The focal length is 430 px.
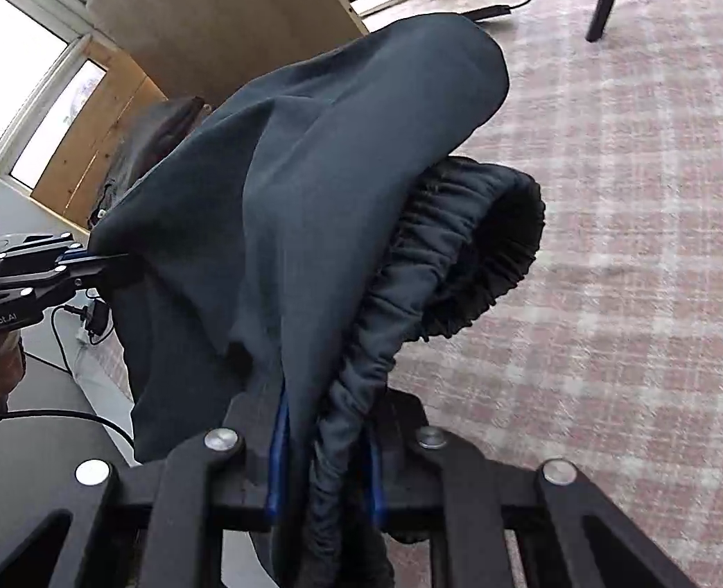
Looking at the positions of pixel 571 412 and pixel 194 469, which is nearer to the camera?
pixel 194 469

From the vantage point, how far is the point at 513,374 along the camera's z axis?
0.230 m

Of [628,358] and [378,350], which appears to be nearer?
[378,350]

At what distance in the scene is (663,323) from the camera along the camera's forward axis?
0.598 feet

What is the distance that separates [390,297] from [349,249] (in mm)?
13

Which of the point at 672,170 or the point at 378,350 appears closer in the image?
the point at 378,350

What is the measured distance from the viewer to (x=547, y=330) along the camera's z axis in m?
0.226

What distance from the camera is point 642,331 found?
0.619 ft

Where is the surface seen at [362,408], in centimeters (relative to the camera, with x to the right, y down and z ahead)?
(0.0, 2.3, 8.4)

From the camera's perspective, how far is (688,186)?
7.56 inches

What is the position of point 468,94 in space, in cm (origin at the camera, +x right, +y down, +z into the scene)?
(2.7, -4.7, 9.3)

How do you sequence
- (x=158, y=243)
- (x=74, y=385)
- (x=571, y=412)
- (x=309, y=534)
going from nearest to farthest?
1. (x=309, y=534)
2. (x=158, y=243)
3. (x=571, y=412)
4. (x=74, y=385)

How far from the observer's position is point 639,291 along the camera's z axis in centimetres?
19.7

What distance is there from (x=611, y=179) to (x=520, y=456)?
0.572 feet

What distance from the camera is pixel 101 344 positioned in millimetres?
691

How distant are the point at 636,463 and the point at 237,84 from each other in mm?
725

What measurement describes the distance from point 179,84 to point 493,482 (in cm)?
84.2

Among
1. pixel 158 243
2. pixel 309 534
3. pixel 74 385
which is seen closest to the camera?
pixel 309 534

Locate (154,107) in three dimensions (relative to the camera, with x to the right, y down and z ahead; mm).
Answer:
(-357, -319, 624)

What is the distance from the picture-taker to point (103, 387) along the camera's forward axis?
0.605 metres

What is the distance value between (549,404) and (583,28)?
1.020ft

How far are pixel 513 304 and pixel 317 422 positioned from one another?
0.190 meters

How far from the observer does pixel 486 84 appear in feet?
0.312
